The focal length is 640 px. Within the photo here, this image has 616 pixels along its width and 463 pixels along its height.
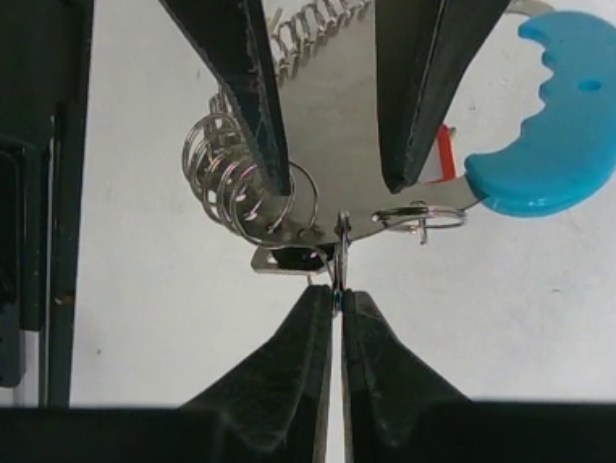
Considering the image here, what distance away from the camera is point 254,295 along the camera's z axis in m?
0.43

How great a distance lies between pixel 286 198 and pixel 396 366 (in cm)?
7.5

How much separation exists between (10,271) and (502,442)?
1.393 feet

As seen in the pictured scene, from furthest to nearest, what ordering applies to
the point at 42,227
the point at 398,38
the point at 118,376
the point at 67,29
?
the point at 118,376
the point at 42,227
the point at 67,29
the point at 398,38

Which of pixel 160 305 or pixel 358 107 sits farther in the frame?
pixel 160 305

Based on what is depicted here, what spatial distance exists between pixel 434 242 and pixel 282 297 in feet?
0.36

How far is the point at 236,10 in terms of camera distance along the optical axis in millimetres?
90

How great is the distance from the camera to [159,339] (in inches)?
18.06

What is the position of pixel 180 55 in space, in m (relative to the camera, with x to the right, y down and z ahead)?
(-0.068, -0.093, 0.343)

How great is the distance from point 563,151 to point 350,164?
55 millimetres

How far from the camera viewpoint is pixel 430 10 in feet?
0.31

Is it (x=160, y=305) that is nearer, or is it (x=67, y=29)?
(x=67, y=29)

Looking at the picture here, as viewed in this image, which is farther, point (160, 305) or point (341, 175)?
point (160, 305)

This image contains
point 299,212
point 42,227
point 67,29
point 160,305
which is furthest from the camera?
point 160,305

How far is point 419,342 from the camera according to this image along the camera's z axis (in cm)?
45.3

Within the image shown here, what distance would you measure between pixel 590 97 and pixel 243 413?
5.43 inches

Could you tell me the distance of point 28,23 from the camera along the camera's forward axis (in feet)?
1.10

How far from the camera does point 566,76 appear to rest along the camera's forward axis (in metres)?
0.18

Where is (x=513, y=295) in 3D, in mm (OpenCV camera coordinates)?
(140, 43, 426)

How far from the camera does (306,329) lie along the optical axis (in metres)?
0.11

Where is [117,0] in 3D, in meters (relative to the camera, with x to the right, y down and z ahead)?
(-0.097, -0.117, 0.328)

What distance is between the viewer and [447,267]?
0.41 m

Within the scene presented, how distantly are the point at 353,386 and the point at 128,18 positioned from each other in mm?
292
